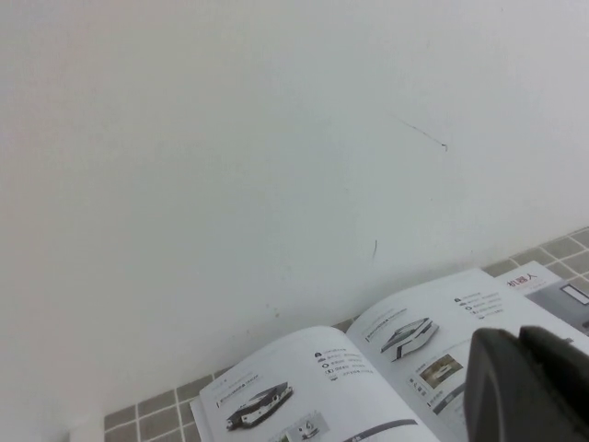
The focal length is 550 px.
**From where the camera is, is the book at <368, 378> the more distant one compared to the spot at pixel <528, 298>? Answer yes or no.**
no

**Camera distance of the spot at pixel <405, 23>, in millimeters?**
Estimated at 568 mm.

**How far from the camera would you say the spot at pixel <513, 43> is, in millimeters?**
631 mm or so.

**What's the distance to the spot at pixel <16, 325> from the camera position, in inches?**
About 22.1 in from the camera.

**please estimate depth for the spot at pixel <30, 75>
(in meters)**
0.457 m or so.

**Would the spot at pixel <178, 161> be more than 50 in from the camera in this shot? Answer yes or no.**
no

